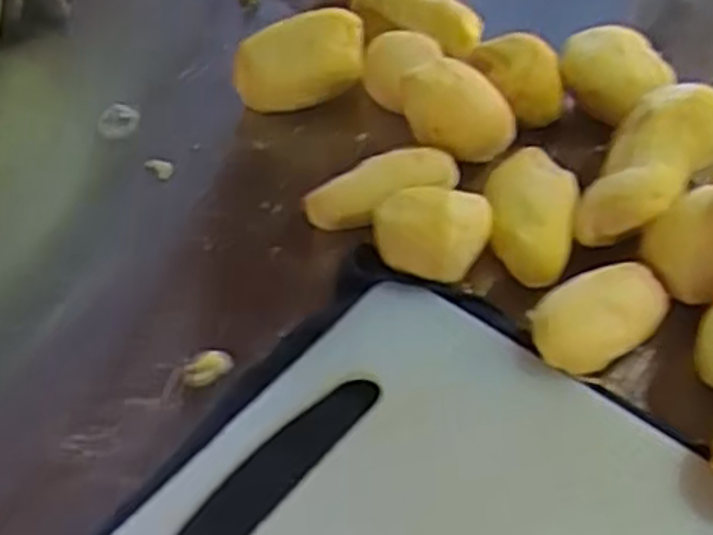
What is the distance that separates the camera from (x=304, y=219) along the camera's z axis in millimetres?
524

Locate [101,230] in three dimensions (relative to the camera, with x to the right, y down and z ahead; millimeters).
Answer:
(-164, -24, 577)

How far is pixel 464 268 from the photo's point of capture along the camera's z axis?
0.474m

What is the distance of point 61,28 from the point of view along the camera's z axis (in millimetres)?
698

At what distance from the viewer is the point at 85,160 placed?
59.9 centimetres

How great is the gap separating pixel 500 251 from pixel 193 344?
0.173 m

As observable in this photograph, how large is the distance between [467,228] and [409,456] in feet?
0.413

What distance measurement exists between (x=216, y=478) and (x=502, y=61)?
0.991 ft

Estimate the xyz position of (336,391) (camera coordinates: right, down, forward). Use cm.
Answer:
(-1.0, 6.2, 44.4)

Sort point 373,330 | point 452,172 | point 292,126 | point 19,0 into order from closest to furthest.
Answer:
point 373,330, point 452,172, point 292,126, point 19,0

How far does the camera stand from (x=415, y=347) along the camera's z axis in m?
0.445

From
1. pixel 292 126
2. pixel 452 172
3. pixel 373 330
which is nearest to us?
pixel 373 330

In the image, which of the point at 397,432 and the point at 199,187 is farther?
the point at 199,187

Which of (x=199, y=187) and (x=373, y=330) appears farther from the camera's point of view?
(x=199, y=187)

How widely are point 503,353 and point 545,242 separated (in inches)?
2.99

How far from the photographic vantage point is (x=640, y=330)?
437mm

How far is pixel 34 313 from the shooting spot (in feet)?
1.811

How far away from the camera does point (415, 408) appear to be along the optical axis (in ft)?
1.397

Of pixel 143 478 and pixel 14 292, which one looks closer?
pixel 143 478

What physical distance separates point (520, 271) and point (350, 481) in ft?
0.513

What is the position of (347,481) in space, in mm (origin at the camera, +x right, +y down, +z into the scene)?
(-4, 97, 405)

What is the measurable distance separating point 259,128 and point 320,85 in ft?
0.162

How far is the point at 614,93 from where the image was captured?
0.533m
